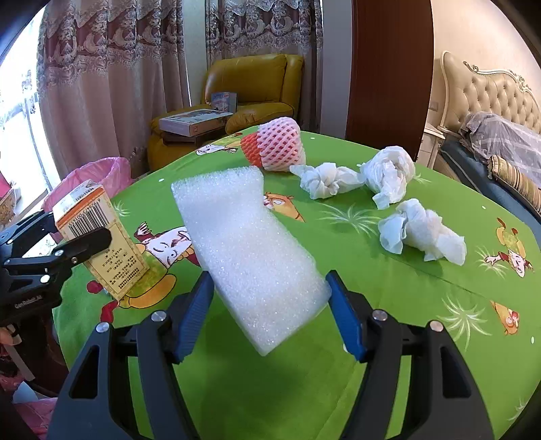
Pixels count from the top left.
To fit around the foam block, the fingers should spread 49 millimeters.
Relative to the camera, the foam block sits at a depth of 109 millimeters.
